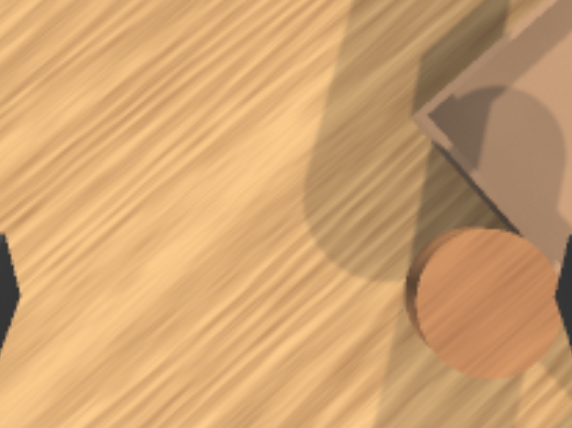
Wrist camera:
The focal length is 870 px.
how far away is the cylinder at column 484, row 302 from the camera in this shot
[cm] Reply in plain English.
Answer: Roughly 26.3 cm from the viewpoint.
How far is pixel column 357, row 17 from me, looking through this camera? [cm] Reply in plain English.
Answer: About 29.2 cm.
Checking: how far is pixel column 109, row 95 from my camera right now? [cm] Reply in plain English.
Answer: Its depth is about 29.3 cm.
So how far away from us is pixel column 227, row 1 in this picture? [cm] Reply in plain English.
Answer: About 29.3 cm.
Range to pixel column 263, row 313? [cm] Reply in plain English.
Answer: Roughly 29.3 cm from the viewpoint.
